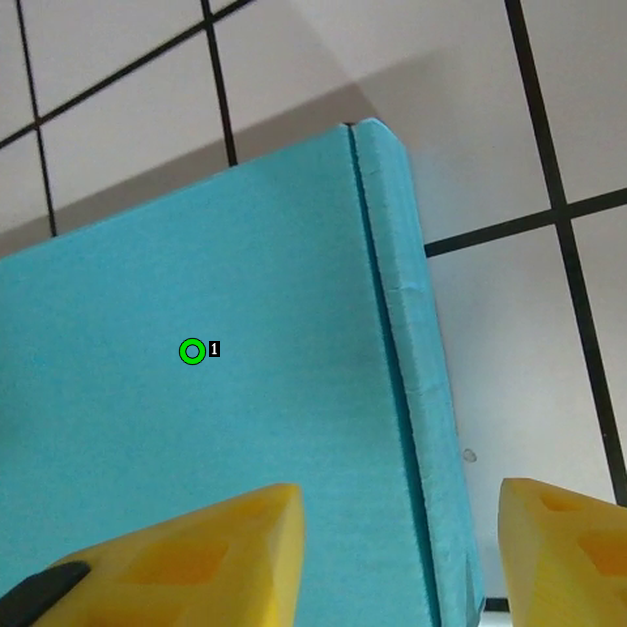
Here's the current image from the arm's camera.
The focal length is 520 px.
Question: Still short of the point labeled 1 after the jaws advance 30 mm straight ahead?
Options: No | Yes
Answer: Yes

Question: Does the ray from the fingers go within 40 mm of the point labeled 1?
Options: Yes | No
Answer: No

